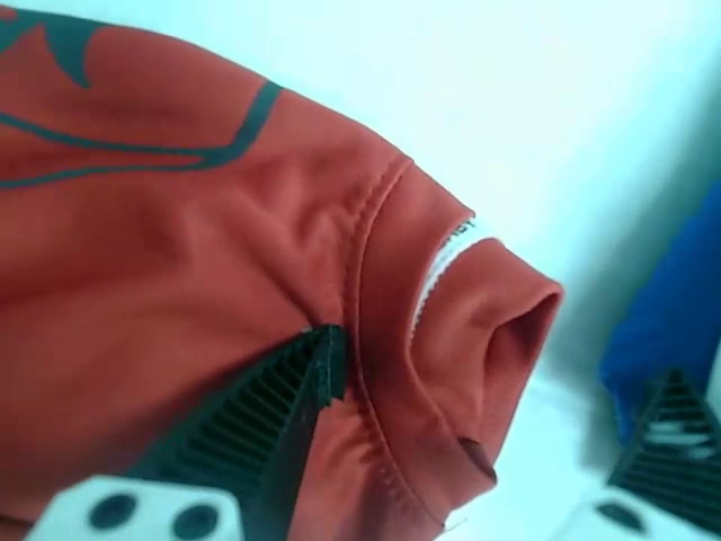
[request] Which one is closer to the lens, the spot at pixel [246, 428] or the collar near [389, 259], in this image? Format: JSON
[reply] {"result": "spot at pixel [246, 428]"}
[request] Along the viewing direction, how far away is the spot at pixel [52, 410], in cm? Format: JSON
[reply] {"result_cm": 11.8}
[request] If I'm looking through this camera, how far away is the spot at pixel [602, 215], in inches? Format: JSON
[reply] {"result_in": 5.5}
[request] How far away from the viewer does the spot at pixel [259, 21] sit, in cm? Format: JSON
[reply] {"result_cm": 13.2}
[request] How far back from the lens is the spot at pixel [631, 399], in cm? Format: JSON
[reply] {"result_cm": 12.3}
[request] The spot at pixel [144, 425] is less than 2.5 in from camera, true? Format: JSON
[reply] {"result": false}
